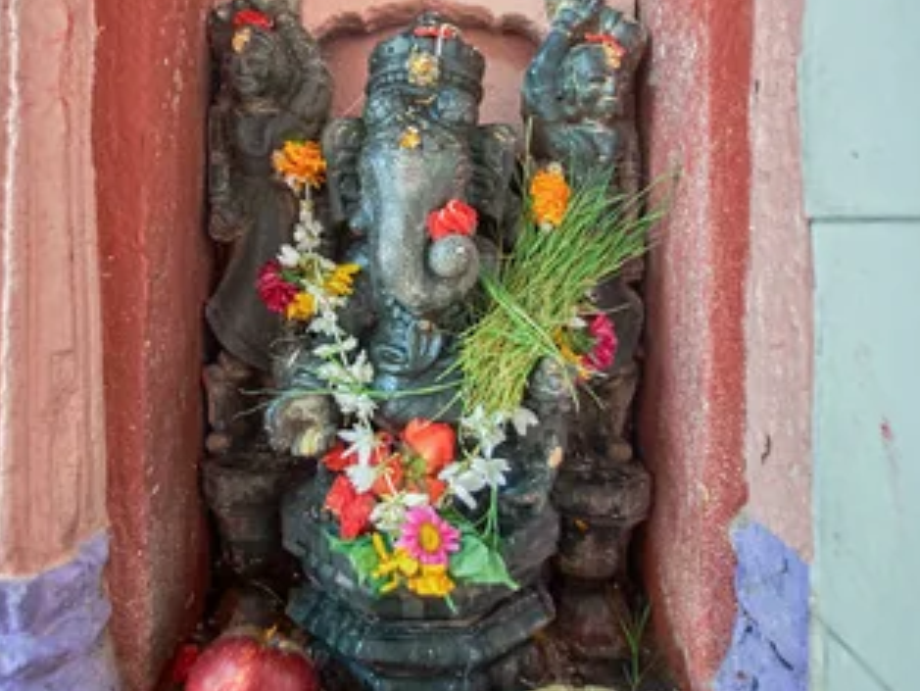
Question: distance between the flower garland @ [427, 460] and the carved stone attendant figure @ [601, 424]? A rough figure will do. Tell me briefly.
Answer: Straight line: 15 centimeters.

Question: In terms of distance from the camera, by what margin does the carved stone attendant figure @ [601, 424] exceed the carved stone pillar @ [19, 271]? A rough figure will do. Tell me briefly.
Answer: Estimated 18 centimeters.

Question: How far is it from the point at [72, 489] over to the carved stone pillar @ [19, 271]? A rough figure will do. Tell me briefly.
Answer: Estimated: 12 centimeters.

Question: How far does the camera sit from the flower garland @ [427, 460]? A rough figure will do. Answer in a sentence.
Answer: That's 58 centimeters.

